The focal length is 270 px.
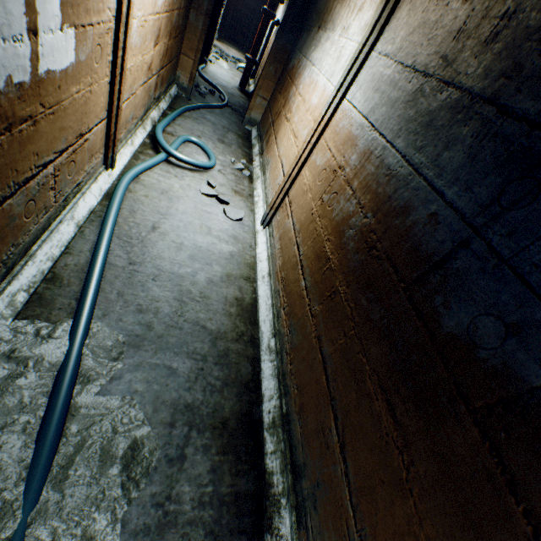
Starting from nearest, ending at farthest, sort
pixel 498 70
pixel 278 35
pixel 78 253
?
pixel 498 70
pixel 78 253
pixel 278 35

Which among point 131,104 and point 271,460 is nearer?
point 271,460

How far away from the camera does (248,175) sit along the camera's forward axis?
13.5 ft

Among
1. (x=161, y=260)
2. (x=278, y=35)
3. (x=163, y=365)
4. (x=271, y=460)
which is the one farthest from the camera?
(x=278, y=35)

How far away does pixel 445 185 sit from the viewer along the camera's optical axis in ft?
3.69

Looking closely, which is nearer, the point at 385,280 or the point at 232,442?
the point at 385,280

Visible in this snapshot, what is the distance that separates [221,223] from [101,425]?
2.14 metres

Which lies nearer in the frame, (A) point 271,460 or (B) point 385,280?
(B) point 385,280

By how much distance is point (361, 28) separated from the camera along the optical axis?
2328mm

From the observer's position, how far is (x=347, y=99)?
218 centimetres

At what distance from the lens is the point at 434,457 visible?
2.87ft

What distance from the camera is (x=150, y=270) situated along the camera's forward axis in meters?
2.18

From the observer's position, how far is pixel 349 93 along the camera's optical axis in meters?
2.18

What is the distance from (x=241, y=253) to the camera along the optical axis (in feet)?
9.34

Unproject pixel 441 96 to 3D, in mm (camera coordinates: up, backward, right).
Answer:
(825, -1284, 813)

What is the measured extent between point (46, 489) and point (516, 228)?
2010mm

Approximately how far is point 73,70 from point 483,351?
232 centimetres

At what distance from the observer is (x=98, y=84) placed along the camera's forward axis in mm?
1873

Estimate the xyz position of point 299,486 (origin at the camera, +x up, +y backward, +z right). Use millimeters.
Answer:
(-1126, -1410, 152)

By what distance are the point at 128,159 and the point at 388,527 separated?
3.51m

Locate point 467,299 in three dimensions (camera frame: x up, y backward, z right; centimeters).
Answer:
(-10, -92, 67)

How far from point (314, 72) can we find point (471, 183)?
293 centimetres

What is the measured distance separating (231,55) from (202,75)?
19.3 feet
